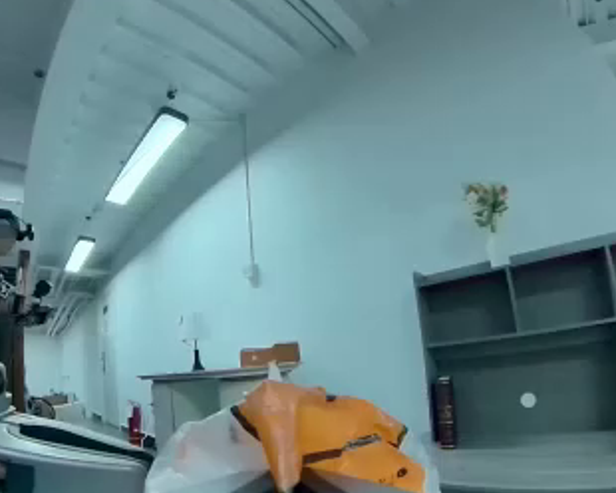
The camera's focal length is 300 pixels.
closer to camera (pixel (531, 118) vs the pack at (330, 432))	pack at (330, 432)
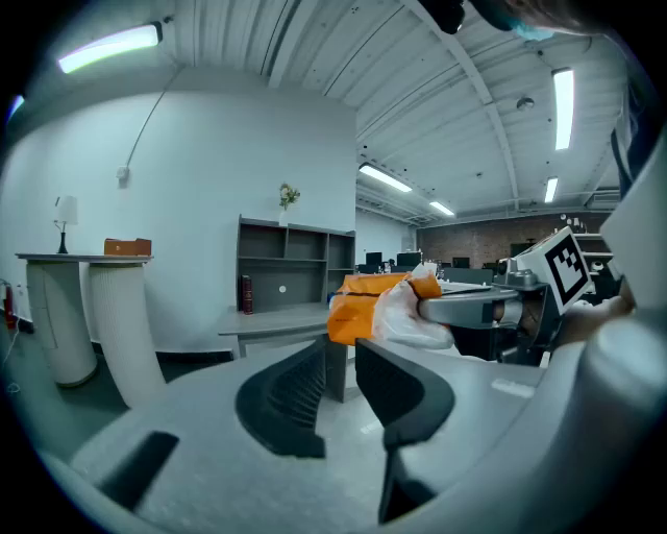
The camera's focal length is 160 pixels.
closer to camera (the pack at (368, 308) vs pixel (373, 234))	pack at (368, 308)
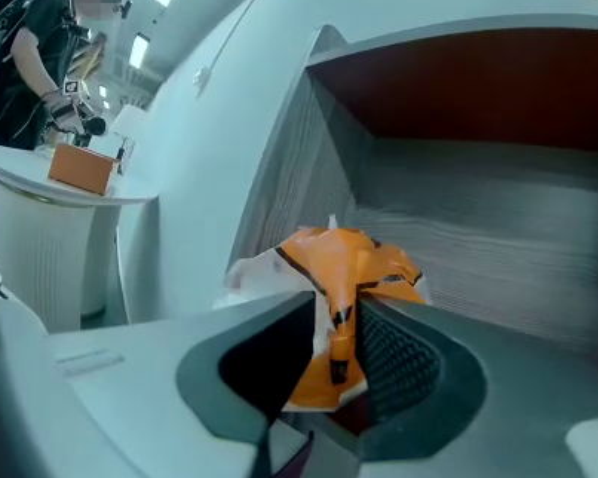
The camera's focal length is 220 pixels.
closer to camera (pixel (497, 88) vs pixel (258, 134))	pixel (497, 88)
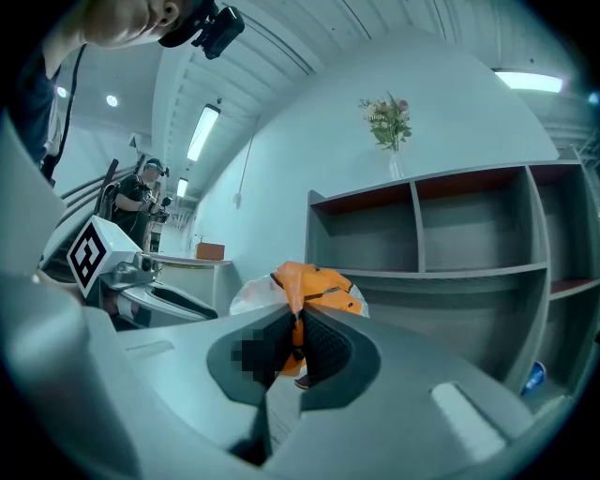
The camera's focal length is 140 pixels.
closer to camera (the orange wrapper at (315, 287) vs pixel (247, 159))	orange wrapper at (315, 287)
